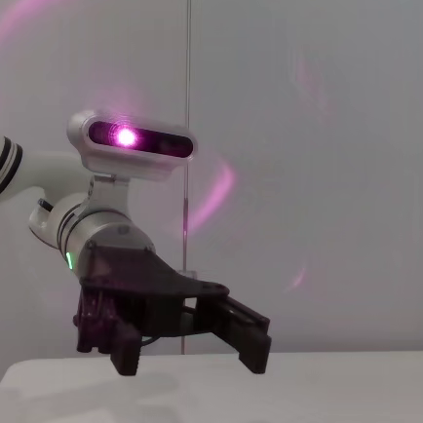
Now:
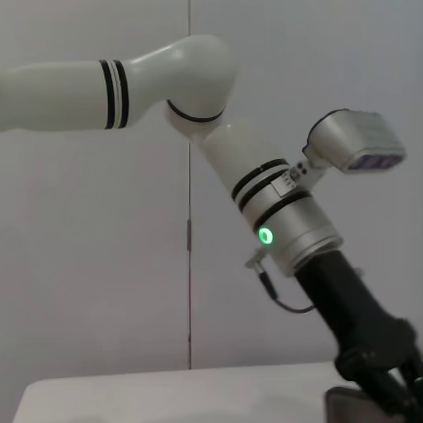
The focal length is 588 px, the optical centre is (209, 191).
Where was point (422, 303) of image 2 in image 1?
out of view
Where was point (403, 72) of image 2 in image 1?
[422, 46]
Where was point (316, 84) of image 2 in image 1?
[325, 57]
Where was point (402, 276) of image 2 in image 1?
[410, 266]
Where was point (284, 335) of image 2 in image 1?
[281, 324]
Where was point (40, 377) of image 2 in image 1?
[24, 359]
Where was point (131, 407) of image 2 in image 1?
[111, 398]
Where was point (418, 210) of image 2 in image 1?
out of view
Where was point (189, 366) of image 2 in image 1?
[180, 353]
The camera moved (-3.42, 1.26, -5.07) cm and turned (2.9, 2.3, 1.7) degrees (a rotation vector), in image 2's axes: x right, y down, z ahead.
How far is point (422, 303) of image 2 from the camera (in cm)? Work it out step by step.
Same point in image 1: out of view, so can't triangulate
Depth by eye ≈ 86.7 cm
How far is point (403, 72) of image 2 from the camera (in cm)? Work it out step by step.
Same point in image 1: (422, 46)
Lens distortion: small
With the camera's turn undone = (422, 46) rotated by (-2.9, -2.3, -1.7) degrees = (390, 73)
Parallax in x = 390 - 403 = -13 px
Pixels from centre = 390 - 209 = 181 px
Depth = (focal length · move right - pixels from centre · move ahead) / parallax = (588 · (-3.42) - 181 · (-5.07)) / (-13) = (-2010.96 - (-917.67)) / (-13) = -1093.29 / (-13) = 84.1 cm
